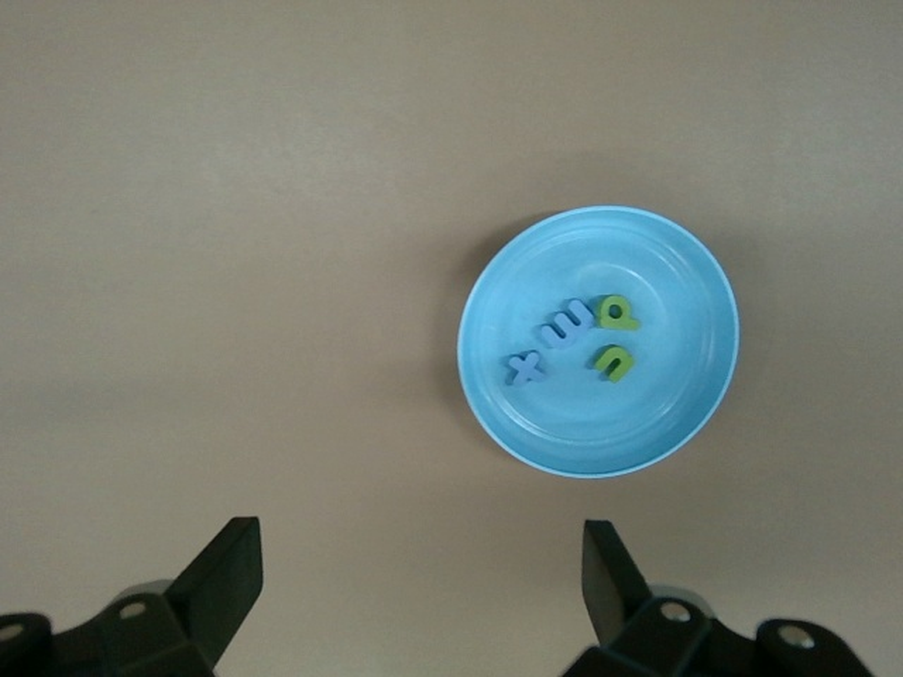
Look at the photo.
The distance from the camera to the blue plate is 41.6 cm.
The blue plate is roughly 19.8 cm across.
